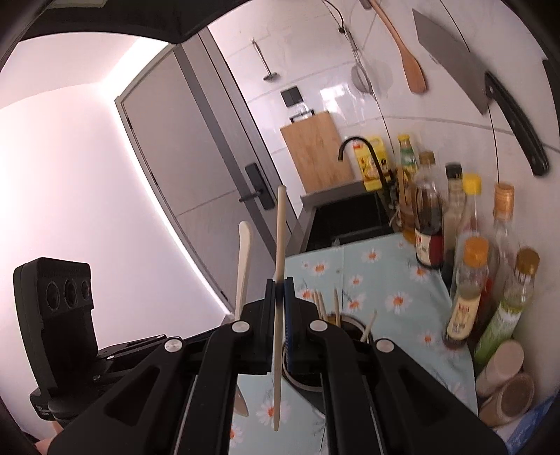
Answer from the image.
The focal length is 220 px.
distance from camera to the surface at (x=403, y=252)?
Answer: 50.1 cm.
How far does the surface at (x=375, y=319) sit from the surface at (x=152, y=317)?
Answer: 141.3 cm.
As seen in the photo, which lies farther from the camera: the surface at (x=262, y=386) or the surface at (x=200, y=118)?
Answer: The surface at (x=200, y=118).
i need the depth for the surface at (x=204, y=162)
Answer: 118.8 cm.
